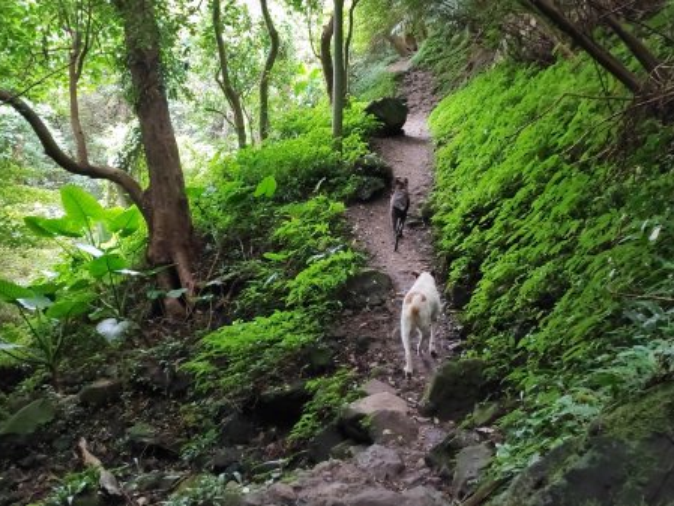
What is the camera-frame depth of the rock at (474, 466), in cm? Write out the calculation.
Opposite edges: (486, 443), (454, 492)
Real span parallel to the image plane ≈ 39.7 cm
Apparent span = √((486 - 454)² + (492 - 443)²) = 59 px
Focal length ≈ 640 px
Depth = focal length × real span / apparent span = 640 × 39.7 / 59 = 430.6 cm
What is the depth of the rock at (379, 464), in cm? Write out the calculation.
Opposite edges: (355, 463), (404, 463)
Real span parallel to the image plane ≈ 37.9 cm
Apparent span = 404 - 355 = 49 px
Depth = focal length × real span / apparent span = 640 × 37.9 / 49 = 495.0 cm
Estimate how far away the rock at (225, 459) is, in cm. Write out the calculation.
Opposite edges: (208, 461), (241, 461)
Real span parallel to the image plane ≈ 32.6 cm
Apparent span = 241 - 208 = 33 px
Depth = focal length × real span / apparent span = 640 × 32.6 / 33 = 632.2 cm
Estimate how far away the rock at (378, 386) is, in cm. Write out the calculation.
Opposite edges: (359, 388), (394, 387)
Real span parallel to the image plane ≈ 34.8 cm
Apparent span = √((394 - 359)² + (388 - 387)²) = 35 px
Depth = focal length × real span / apparent span = 640 × 34.8 / 35 = 636.3 cm
